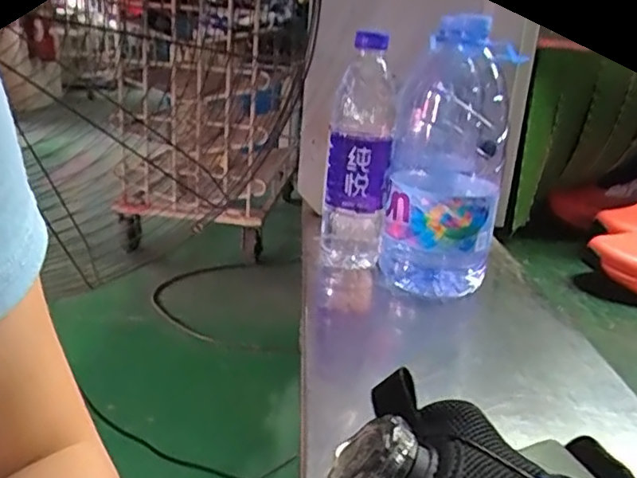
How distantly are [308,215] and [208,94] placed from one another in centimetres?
154.5

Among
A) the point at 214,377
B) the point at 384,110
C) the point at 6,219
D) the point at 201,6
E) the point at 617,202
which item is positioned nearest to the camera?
the point at 6,219

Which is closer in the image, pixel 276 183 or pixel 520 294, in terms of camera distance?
pixel 520 294

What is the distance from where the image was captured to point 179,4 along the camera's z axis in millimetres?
2175

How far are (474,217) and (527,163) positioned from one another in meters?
0.29

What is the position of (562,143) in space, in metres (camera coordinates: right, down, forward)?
(0.299, -0.116, 0.757)

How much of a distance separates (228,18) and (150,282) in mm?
932

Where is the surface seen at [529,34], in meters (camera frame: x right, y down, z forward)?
(0.221, -0.214, 0.648)

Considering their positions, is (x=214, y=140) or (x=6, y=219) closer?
(x=6, y=219)

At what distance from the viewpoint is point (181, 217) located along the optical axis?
2362 millimetres

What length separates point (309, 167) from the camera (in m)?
0.75

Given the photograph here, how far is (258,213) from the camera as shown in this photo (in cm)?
230.7

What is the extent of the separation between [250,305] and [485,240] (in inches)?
59.78

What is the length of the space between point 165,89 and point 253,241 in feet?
2.11

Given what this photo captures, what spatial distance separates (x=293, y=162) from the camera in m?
2.81

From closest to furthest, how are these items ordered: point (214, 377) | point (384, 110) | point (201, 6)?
point (384, 110) → point (214, 377) → point (201, 6)

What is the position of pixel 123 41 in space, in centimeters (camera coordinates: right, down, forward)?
(-72.3, -73.2, 228.8)

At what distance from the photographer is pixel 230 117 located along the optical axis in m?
2.21

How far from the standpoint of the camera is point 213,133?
2251mm

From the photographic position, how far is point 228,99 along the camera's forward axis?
7.232ft

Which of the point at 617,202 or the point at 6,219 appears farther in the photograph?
the point at 617,202

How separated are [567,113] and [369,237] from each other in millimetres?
277

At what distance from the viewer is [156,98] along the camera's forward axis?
226.7cm
